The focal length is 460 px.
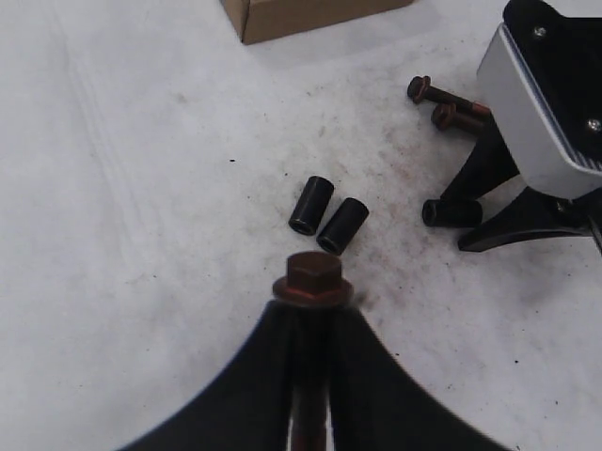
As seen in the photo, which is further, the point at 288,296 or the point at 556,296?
the point at 556,296

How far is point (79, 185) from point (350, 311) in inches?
8.46

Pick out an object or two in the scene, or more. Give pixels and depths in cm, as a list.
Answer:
- loose bolt (421, 90): 33.1 cm

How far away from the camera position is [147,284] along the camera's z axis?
25.5cm

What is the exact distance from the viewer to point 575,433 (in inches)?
10.68

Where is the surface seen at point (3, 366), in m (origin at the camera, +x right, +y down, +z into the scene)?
(-0.144, 0.078, 0.227)

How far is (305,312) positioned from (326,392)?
0.072 ft

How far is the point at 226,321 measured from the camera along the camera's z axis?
0.26 meters

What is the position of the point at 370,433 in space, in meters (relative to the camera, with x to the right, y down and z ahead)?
(0.009, 0.031, 0.064)

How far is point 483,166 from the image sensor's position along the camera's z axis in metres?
0.28

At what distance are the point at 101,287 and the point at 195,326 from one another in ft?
0.18

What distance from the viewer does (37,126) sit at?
277 mm

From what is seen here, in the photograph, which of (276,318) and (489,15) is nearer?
(276,318)

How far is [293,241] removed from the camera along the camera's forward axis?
282 millimetres

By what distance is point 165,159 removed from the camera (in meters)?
0.28

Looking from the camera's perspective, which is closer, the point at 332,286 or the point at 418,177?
the point at 332,286

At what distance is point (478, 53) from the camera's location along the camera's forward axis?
37.6 cm

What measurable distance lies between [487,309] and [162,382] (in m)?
0.20
